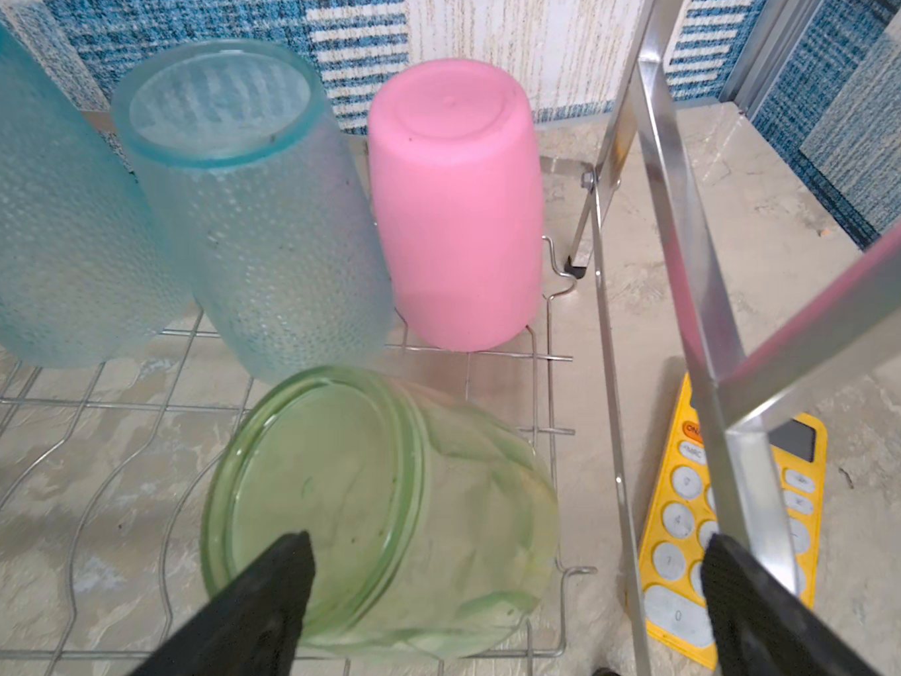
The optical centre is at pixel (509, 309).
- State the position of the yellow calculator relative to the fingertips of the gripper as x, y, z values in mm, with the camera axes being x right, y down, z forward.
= (91, 55, 138)
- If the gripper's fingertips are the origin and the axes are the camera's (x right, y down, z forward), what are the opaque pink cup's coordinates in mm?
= (-16, -96, 52)
